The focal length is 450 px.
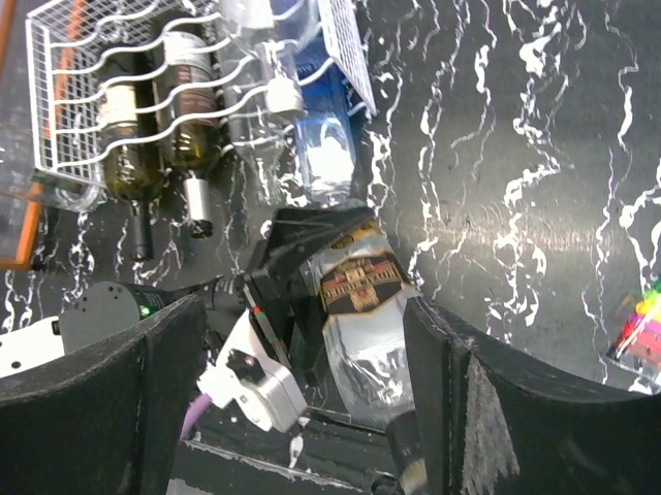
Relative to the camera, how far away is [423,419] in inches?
4.92

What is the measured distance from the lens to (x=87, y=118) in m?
0.597

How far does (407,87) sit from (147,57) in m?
0.348

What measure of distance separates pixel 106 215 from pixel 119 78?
0.654 ft

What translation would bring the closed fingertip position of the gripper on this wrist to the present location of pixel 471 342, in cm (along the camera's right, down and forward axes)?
(3.9, 0.2, -5.1)

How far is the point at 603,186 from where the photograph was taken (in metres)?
0.441

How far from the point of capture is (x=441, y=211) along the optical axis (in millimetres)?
494

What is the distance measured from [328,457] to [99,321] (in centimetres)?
32.1

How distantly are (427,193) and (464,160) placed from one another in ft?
0.174

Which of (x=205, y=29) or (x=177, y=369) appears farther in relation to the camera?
(x=205, y=29)

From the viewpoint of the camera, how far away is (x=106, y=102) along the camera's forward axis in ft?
1.879

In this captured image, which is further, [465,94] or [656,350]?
[465,94]

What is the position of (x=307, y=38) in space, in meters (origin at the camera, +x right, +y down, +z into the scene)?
(-0.025, -0.226, 0.484)

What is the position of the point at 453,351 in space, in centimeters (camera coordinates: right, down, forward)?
(2.7, 2.3, 9.7)

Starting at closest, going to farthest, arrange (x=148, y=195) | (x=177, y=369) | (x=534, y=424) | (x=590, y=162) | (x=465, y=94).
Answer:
(x=534, y=424), (x=177, y=369), (x=590, y=162), (x=465, y=94), (x=148, y=195)

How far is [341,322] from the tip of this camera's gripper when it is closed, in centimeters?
13.6

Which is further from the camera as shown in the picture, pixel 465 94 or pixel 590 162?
pixel 465 94

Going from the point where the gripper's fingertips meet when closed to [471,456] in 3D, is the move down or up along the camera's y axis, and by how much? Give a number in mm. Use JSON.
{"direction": "down", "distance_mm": 22}

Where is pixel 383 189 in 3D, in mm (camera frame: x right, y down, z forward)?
(61, -67, 519)

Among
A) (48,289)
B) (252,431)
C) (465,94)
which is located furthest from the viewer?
(48,289)

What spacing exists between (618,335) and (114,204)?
0.656m

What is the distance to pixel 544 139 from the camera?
1.524 feet

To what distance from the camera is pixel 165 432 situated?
113 millimetres

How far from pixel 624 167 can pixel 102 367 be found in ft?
1.623

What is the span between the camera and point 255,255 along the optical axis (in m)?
0.319

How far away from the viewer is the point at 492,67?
1.614ft

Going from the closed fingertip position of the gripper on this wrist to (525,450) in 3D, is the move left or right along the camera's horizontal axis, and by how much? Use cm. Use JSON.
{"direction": "right", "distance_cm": 3.6}
